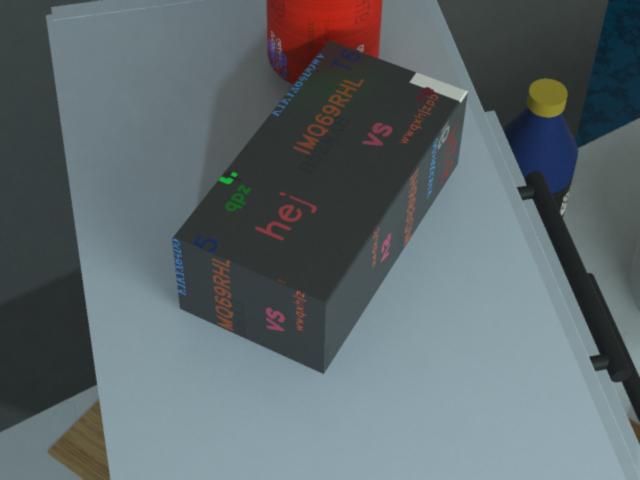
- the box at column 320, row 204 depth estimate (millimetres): 576
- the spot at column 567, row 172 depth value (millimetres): 1061
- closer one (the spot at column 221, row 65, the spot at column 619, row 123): spot at column 221, row 65
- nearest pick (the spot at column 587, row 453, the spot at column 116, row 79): spot at column 587, row 453
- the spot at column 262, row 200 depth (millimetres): 577
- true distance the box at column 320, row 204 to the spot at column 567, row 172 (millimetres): 526
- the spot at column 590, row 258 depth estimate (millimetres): 1190
